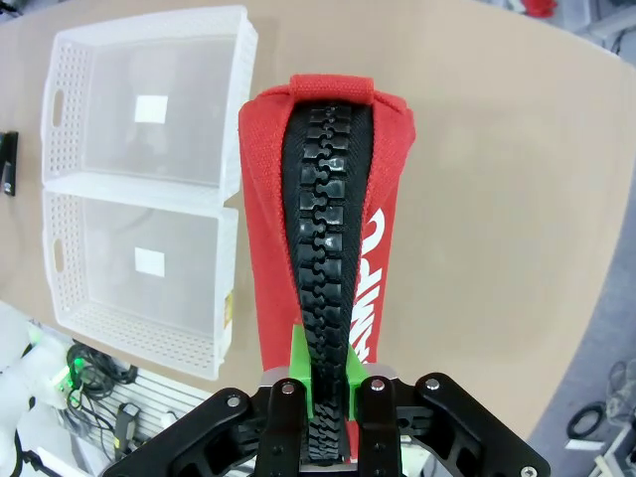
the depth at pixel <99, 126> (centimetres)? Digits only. 42.7
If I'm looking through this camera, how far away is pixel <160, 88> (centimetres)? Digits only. 40.1
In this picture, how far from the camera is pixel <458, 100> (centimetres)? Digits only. 35.6
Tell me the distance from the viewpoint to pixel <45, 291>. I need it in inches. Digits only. 20.8
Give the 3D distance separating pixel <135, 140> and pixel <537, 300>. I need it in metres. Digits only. 0.563
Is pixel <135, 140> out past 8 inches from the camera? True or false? True.
